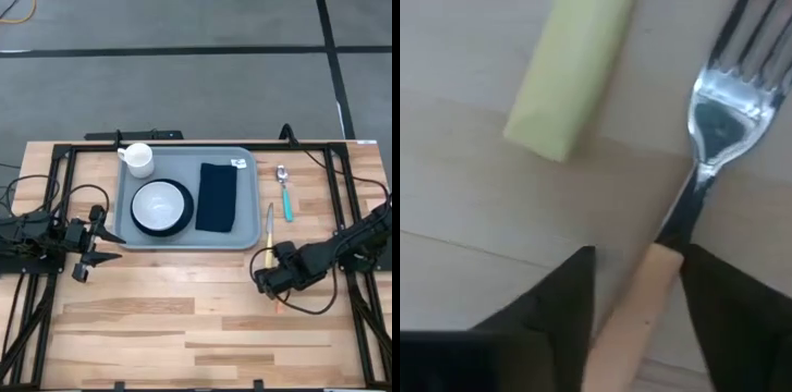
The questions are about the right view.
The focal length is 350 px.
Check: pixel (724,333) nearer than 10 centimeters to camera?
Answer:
yes
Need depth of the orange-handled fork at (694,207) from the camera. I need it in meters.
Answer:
0.104 meters
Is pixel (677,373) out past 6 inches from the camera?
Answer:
no
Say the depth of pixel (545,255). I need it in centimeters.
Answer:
11.3 centimeters
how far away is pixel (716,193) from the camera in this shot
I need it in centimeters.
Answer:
10.6 centimeters
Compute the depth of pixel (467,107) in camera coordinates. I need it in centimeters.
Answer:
10.5 centimeters
